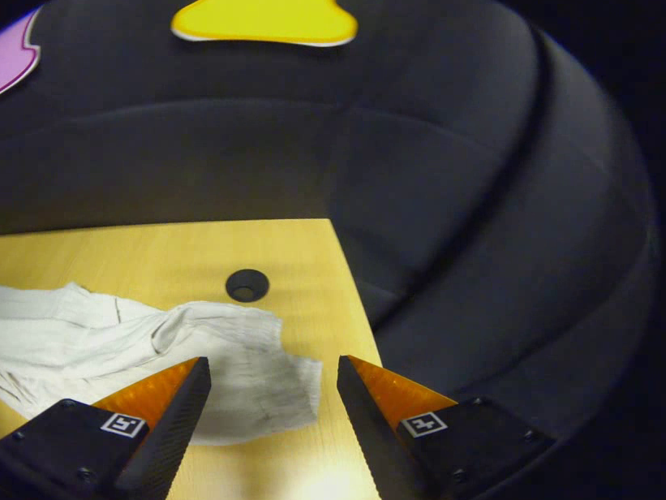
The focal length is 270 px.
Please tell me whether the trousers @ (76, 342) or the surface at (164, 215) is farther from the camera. the surface at (164, 215)
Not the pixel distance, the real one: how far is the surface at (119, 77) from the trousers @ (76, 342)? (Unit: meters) 0.338 m
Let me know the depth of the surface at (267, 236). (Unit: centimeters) 37.9 cm
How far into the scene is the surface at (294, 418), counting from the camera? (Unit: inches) 7.4 in
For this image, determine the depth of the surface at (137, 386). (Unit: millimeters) 78 mm
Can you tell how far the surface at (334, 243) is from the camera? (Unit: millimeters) 388 mm
